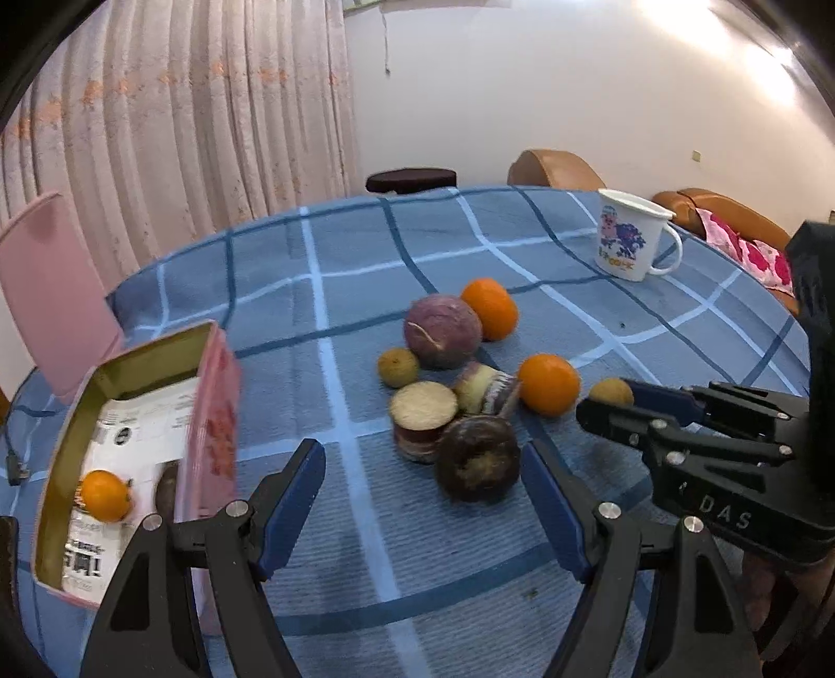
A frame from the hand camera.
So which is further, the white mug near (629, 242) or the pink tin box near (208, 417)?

The white mug.

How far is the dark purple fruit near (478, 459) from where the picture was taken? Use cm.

13.4cm.

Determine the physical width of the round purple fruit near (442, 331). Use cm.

4.9cm.

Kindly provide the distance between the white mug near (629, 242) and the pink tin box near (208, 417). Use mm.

417mm.

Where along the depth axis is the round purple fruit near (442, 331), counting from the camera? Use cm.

18.7cm.

